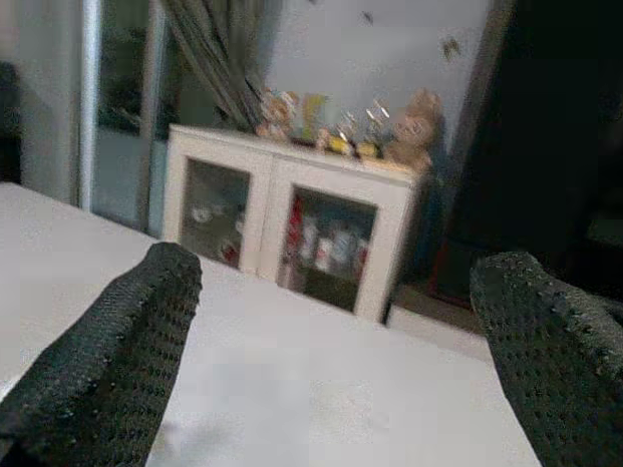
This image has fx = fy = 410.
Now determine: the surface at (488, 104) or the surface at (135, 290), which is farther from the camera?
surface at (488, 104)
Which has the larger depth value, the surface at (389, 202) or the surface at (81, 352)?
surface at (389, 202)
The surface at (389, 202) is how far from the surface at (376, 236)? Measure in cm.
8.9
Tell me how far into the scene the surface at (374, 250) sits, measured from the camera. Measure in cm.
101.8
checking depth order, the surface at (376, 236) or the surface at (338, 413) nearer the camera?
surface at (338, 413)
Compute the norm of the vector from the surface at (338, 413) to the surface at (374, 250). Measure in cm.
66.9
